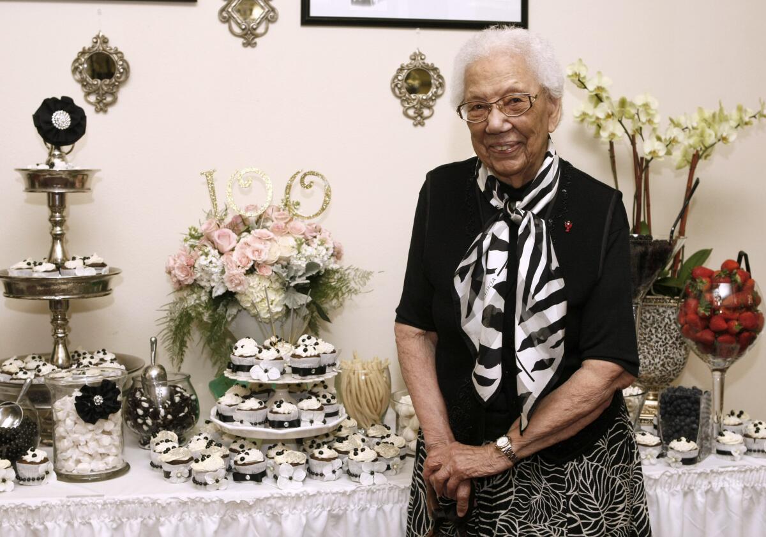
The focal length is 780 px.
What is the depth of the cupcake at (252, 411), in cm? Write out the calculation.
Edge pixels: (234, 411), (267, 411)
Physical size ≈ 7.2 cm
Apparent size = 267 - 234 = 33 px
Depth = focal length * physical size / apparent size = 780 * 7.2 / 33 = 170.2 cm
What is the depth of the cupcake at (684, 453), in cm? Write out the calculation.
Edge pixels: (666, 451), (698, 451)
Physical size ≈ 7.3 cm
Apparent size = 698 - 666 = 32 px
Depth = focal length * physical size / apparent size = 780 * 7.3 / 32 = 177.9 cm
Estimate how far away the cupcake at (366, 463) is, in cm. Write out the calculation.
Edge pixels: (346, 466), (387, 466)
Physical size ≈ 8.6 cm
Apparent size = 387 - 346 = 41 px
Depth = focal length * physical size / apparent size = 780 * 8.6 / 41 = 163.6 cm
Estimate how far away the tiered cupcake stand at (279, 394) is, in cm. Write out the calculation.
Edge pixels: (209, 412), (345, 411)
Physical size ≈ 29.4 cm
Apparent size = sqrt((345 - 209)^2 + (412 - 411)^2) = 136 px
Depth = focal length * physical size / apparent size = 780 * 29.4 / 136 = 168.6 cm
